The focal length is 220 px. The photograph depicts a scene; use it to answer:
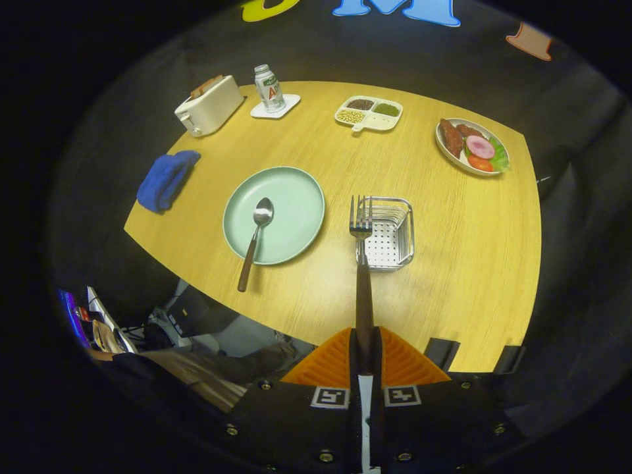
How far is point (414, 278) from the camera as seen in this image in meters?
0.326

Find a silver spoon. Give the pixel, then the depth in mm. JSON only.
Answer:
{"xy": [255, 237], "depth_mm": 377}

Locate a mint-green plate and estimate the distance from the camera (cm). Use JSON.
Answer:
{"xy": [290, 197], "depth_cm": 41.4}

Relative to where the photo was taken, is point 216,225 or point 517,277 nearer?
point 517,277

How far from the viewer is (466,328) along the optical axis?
27.6cm

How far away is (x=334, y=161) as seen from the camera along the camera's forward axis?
432 millimetres

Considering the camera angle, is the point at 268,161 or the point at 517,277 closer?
the point at 517,277

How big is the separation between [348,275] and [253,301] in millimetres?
183

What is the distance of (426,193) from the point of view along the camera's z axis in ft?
1.219

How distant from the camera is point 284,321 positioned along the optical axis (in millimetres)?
349

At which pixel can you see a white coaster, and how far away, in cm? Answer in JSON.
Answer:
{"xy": [289, 102], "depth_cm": 52.7}

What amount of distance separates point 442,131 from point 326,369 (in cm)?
54.9

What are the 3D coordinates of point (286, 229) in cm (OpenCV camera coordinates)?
(-5.6, -1.6, 39.6)

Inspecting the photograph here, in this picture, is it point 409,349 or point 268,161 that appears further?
point 268,161

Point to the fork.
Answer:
(361, 263)

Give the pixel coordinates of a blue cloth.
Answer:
(165, 179)

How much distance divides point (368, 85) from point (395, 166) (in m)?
0.421

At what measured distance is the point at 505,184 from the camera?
0.342 meters

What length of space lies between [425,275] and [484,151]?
37.2cm

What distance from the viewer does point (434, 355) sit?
0.883 feet

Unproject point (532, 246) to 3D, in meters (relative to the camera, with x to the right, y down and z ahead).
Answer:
(0.452, 0.017, 0.285)

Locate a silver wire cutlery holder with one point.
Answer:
[392,230]

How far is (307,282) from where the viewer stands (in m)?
0.362
